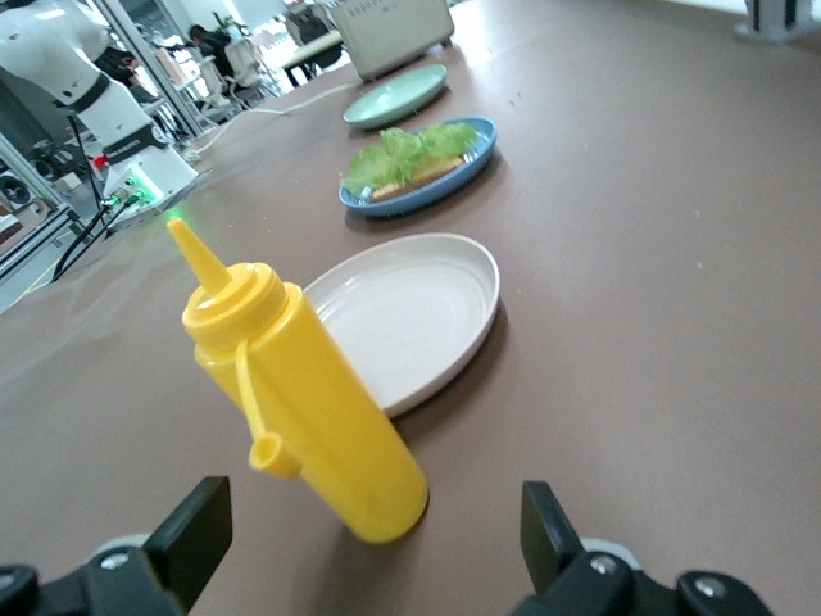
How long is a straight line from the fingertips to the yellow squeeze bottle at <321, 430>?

3.8 cm

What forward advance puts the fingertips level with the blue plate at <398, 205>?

37.3 cm

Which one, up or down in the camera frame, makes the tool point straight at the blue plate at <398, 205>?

up

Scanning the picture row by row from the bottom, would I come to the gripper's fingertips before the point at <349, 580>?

no

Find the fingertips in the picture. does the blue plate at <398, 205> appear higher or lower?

higher

